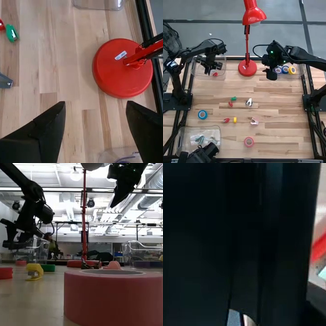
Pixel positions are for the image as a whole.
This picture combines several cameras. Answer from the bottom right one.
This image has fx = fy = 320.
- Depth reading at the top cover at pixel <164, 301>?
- 7.6 centimetres.
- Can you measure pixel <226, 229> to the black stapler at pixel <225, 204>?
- 0.6 centimetres.
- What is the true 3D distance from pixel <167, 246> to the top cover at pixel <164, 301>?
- 1.5 centimetres.
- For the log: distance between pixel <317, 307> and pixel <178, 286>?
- 3.4 centimetres.
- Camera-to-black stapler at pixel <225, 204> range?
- 6.7 centimetres.
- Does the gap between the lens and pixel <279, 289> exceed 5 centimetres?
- Yep.
